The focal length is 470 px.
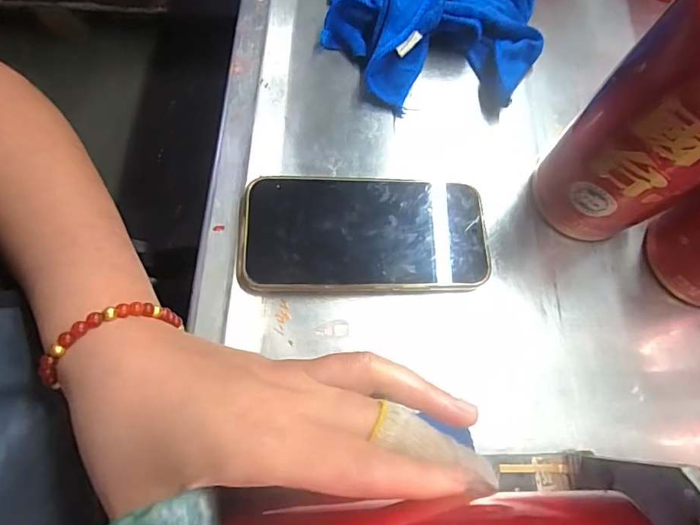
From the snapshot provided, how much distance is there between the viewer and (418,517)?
0.602ft

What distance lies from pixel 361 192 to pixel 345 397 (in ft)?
0.501

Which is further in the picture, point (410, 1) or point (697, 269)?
point (410, 1)

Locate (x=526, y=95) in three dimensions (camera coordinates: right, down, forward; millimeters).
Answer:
(142, -135, 363)

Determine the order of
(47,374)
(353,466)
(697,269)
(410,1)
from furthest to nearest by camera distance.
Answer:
1. (410,1)
2. (697,269)
3. (47,374)
4. (353,466)

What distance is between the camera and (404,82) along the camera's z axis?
1.166 feet

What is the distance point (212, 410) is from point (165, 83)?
1183 millimetres

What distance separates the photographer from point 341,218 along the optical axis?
0.306 metres

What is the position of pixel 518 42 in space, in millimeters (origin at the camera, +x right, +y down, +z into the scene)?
(133, -174, 354)

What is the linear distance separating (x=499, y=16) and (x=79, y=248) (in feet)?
1.107

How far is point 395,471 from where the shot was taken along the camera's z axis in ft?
0.612

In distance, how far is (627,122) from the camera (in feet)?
0.747

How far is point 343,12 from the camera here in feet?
1.153

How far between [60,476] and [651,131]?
31.9cm

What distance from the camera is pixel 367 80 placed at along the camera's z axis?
338mm

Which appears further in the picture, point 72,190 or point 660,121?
point 72,190

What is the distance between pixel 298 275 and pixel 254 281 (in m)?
0.027

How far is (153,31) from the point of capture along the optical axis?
111.9cm

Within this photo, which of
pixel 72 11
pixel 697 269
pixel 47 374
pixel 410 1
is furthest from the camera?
pixel 72 11

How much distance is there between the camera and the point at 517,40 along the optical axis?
35.5cm

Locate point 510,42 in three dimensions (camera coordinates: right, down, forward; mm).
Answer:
(128, -175, 356)

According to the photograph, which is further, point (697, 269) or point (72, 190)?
point (697, 269)

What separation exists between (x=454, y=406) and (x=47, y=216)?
217mm
